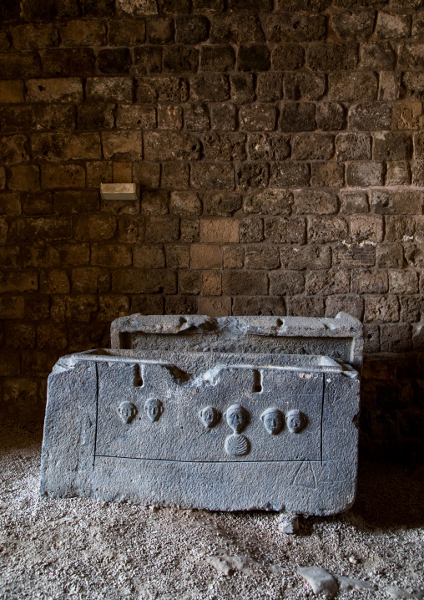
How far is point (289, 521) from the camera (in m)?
2.041
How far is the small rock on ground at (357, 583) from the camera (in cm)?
169.9
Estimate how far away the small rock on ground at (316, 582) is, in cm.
169.0
